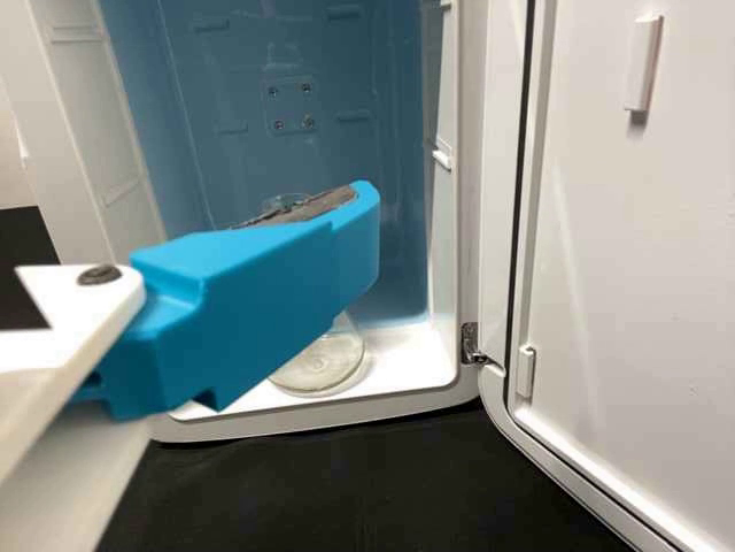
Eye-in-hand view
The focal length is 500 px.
Could you estimate how far the point at (632, 358) is from the camera? A rough figure will do. Tell me briefly. Answer: That's 235mm.
Is the point at (504, 136) nearer to the camera than the point at (590, 43), or the other way round? Tell me briefly. Answer: That would be the point at (590, 43).
Which is the more faraway one, the point at (407, 139) or the point at (25, 140)? Tell me briefly. Answer: Probably the point at (407, 139).
Report the depth value at the point at (659, 365). A rough figure will do. Tell me briefly. Answer: 224mm.
